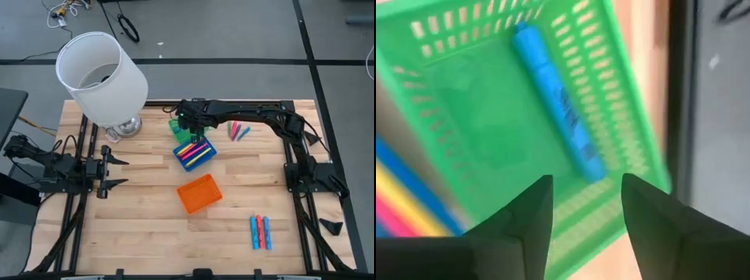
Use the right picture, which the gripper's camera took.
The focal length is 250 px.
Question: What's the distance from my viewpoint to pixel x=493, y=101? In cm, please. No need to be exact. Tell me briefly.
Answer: Pixel x=493, y=101 appears at a camera distance of 17 centimeters.

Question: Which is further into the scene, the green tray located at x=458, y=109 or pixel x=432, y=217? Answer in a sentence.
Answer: Between the green tray located at x=458, y=109 and pixel x=432, y=217, the object deeper in the scene is the green tray located at x=458, y=109.

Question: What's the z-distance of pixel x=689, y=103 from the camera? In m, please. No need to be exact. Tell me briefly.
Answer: From the lens, pixel x=689, y=103 is about 0.22 meters away.

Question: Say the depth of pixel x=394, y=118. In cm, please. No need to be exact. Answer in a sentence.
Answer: From the viewpoint of this photo, pixel x=394, y=118 is 15 centimeters away.

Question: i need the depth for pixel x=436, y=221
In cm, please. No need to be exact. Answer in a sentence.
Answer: Relative to the camera, pixel x=436, y=221 sits at a depth of 12 centimeters.

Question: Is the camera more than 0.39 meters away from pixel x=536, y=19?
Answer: No

